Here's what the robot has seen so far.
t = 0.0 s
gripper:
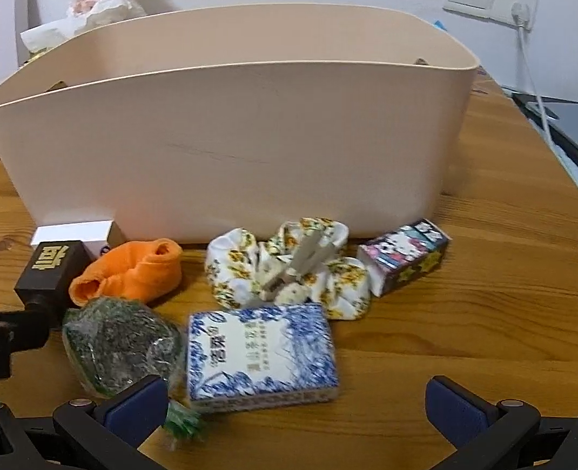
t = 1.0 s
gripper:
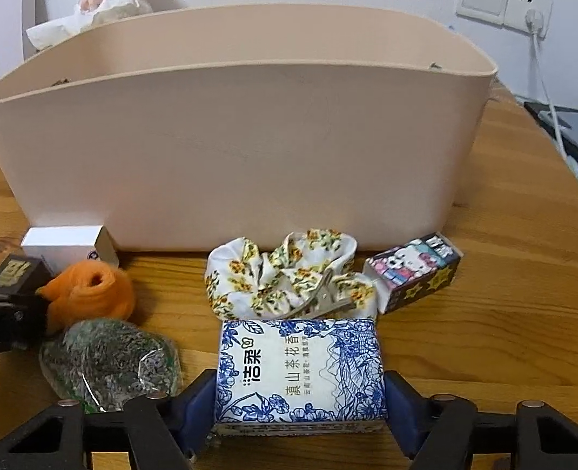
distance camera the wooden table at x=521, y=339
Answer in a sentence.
Along the camera's viewing axis, the wooden table at x=521, y=339 is 18.8 cm out.

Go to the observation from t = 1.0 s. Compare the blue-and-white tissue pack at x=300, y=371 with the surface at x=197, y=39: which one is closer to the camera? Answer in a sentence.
From the camera's viewpoint, the closer of the blue-and-white tissue pack at x=300, y=371 and the surface at x=197, y=39 is the blue-and-white tissue pack at x=300, y=371.

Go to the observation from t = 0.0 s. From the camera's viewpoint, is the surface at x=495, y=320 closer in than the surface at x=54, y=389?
No

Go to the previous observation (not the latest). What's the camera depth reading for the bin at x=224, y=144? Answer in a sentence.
The depth of the bin at x=224, y=144 is 19.1 cm.

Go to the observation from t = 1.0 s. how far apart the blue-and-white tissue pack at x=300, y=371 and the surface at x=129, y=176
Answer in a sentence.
The distance from the blue-and-white tissue pack at x=300, y=371 to the surface at x=129, y=176 is 12.8 cm.

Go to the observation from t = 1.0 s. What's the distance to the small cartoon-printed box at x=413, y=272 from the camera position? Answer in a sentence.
The camera depth at the small cartoon-printed box at x=413, y=272 is 19.6 cm.

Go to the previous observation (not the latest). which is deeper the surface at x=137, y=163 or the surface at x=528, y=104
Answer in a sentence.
Of the two, the surface at x=137, y=163 and the surface at x=528, y=104, the farther is the surface at x=528, y=104.

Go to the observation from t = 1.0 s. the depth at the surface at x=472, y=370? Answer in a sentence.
Relative to the camera, the surface at x=472, y=370 sits at a depth of 17.6 cm.

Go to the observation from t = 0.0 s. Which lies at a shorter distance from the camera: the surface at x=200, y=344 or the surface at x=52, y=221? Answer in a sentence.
In the comparison between the surface at x=200, y=344 and the surface at x=52, y=221, the closer to the camera is the surface at x=200, y=344.

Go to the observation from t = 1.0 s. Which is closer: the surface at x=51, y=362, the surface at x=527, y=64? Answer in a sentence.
Of the surface at x=51, y=362 and the surface at x=527, y=64, nearest the camera position is the surface at x=51, y=362.

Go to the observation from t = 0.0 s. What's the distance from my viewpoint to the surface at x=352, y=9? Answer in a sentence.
The range from the camera to the surface at x=352, y=9 is 31.5 cm.

